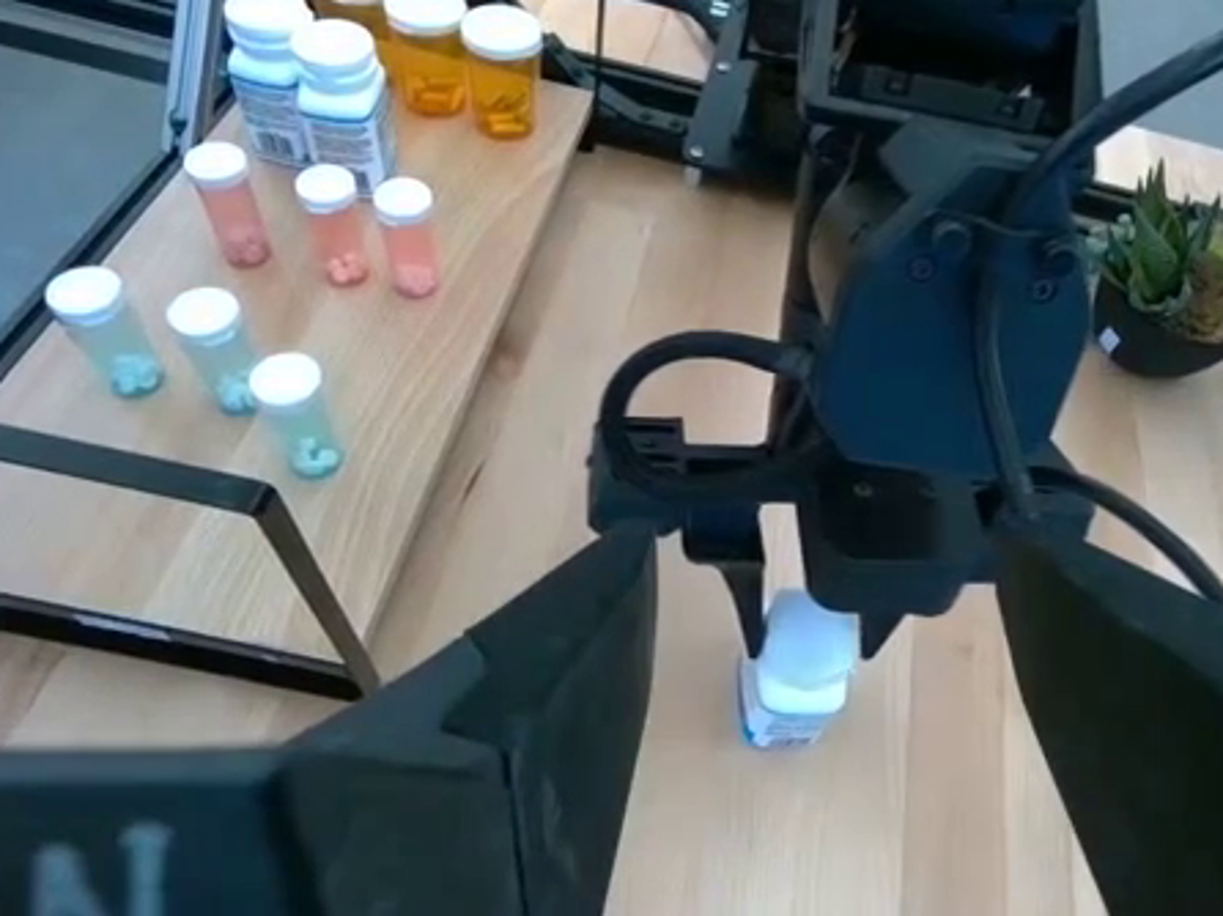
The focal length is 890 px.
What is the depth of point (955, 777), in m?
0.42
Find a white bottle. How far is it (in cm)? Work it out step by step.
Pixel: (344, 94)
Edge pixels: (301, 112), (388, 101)
Apparent size = √((388 − 301)² + (112 − 101)²) = 88 px
True size ≈ 4.3 cm
Depth = focal length × true size / apparent size = 890 × 4.3 / 88 = 43.5 cm
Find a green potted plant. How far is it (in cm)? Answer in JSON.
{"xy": [1191, 294], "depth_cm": 51.8}
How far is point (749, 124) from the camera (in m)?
0.62
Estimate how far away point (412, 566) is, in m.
0.43
